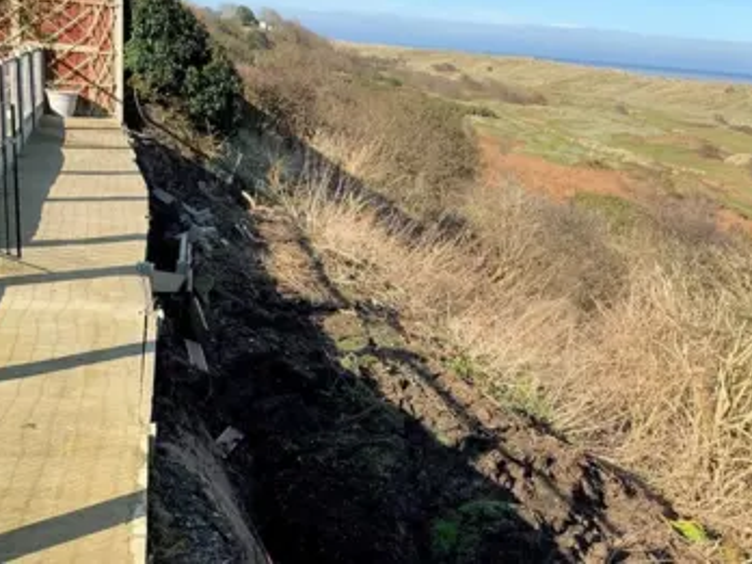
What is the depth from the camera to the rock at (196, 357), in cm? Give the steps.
Edge pixels: (184, 339), (208, 371)
True size across the line of sight: about 31.0 cm
Size in the image = sqrt((208 - 184)^2 + (371 - 339)^2) = 40 px
Focal length: about 940 px
Depth = focal length * true size / size in the image = 940 * 31.0 / 40 = 728.5 cm
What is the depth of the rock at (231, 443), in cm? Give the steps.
Edge pixels: (242, 432), (221, 455)
True size across the line of sight: about 22.7 cm
Size in the image = sqrt((242 - 221)^2 + (455 - 432)^2) = 31 px
Depth = focal length * true size / size in the image = 940 * 22.7 / 31 = 688.3 cm
